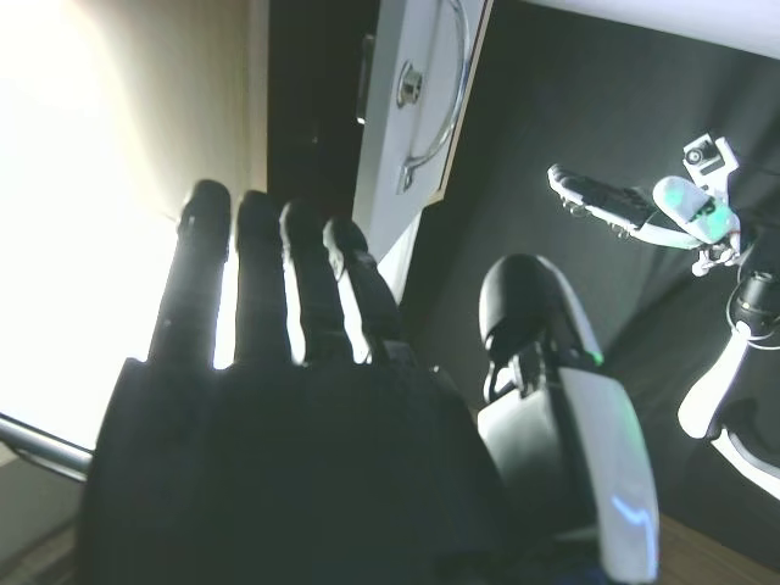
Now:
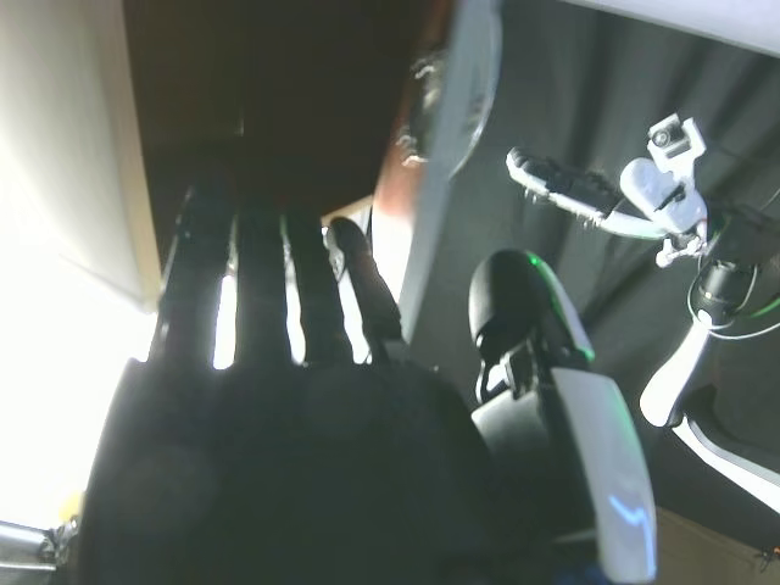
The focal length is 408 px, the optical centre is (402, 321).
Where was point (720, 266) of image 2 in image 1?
[757, 277]
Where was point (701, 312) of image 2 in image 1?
[740, 323]
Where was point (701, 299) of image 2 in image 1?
[739, 310]
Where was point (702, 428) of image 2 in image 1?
[742, 440]
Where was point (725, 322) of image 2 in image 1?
[764, 333]
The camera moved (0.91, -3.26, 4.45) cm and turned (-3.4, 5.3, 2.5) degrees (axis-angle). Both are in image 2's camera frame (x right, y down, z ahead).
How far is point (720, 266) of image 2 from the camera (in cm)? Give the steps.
In image 1: (757, 277)
Lens distortion: too large to triangulate
Depth by eye ≈ 44.1 cm
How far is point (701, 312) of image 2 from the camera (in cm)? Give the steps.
In image 1: (740, 323)
Lens distortion: too large to triangulate
Depth by eye ≈ 47.8 cm
